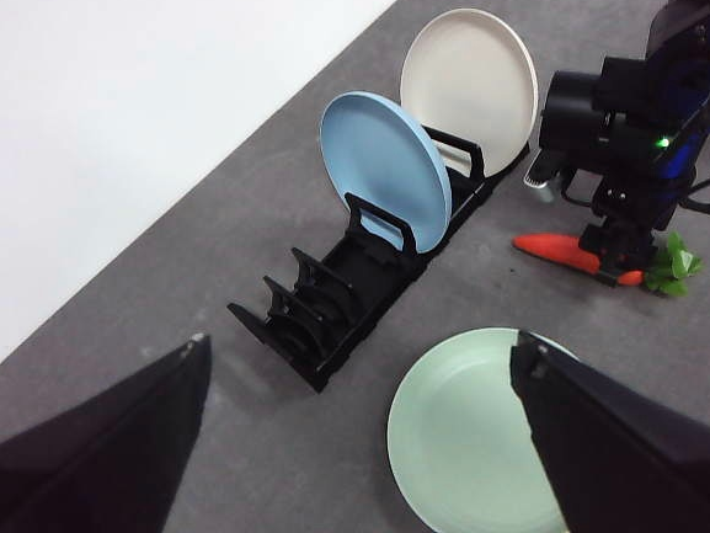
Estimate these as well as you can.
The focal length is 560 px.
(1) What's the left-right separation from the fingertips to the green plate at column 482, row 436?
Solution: right 4.5 inches
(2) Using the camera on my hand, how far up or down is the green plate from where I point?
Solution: down 11.4 inches
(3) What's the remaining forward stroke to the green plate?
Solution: around 12.4 inches
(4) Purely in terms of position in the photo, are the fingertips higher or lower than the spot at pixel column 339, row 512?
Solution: higher
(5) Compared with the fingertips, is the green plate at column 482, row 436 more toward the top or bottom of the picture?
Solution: bottom
